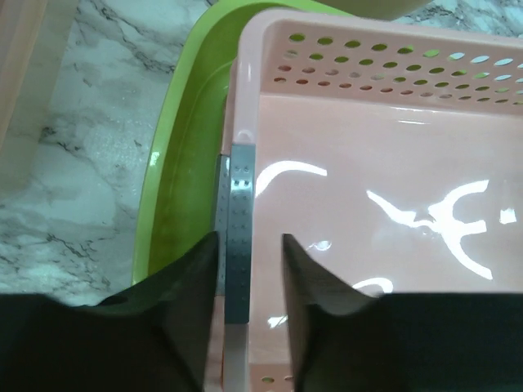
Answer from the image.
the pink perforated basket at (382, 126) fingertip range (centimeters) ... 16.0
remaining end effector advance to the green tray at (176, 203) (centimeters) ... 7.5
the green tray left/right from fingers (centimeters) ... left: 6.0
